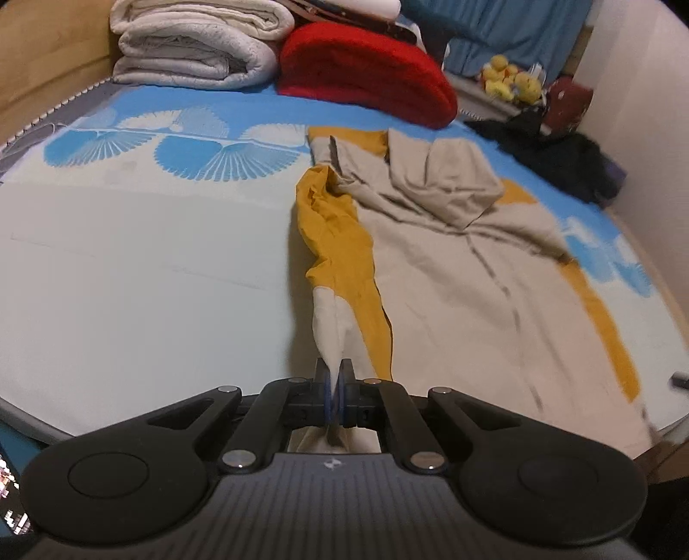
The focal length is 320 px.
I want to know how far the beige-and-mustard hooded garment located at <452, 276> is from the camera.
Close to 39.1 cm.
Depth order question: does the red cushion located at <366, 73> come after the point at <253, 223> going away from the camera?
Yep
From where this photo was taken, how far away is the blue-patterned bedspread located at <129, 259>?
It's about 30.8 cm away.
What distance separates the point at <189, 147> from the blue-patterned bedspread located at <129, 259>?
Best guess: 28.3 cm.
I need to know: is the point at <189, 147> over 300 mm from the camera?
Yep
